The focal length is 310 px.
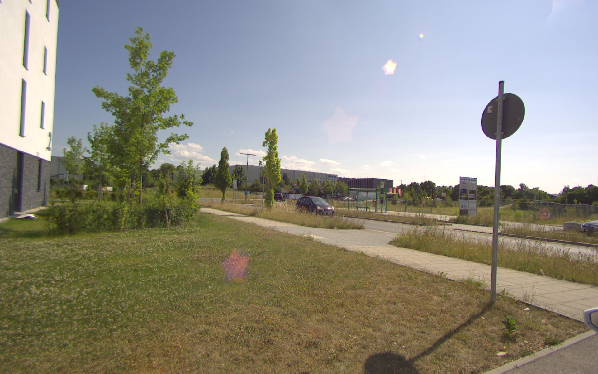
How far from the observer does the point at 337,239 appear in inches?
379

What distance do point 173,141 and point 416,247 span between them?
31.7 feet

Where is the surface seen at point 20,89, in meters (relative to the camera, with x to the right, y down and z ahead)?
(-13.66, -4.67, 14.94)

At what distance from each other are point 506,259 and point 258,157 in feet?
56.4

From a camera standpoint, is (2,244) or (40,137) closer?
(2,244)

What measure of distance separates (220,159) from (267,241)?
24745 millimetres

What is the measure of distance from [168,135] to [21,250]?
648 cm

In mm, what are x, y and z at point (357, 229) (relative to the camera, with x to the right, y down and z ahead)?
(2550, 1764, 13994)

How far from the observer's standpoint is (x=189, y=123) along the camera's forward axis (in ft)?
38.3

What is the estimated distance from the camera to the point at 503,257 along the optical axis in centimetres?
761

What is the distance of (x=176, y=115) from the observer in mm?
11252

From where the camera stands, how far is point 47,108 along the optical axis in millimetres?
20483

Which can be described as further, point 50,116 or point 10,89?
point 50,116

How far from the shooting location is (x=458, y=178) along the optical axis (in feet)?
79.0

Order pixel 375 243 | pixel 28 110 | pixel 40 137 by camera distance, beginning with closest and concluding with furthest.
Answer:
1. pixel 375 243
2. pixel 28 110
3. pixel 40 137

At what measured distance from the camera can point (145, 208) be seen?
401 inches

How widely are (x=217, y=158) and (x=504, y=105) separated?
2993 cm

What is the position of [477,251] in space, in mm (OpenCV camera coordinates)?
(4689, 1579, 8156)

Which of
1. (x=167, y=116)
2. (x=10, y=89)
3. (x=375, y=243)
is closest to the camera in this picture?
(x=375, y=243)

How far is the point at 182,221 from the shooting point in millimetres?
10553

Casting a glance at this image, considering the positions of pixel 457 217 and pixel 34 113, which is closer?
pixel 34 113

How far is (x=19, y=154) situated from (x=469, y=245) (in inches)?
788

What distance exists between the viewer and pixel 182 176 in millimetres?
13983
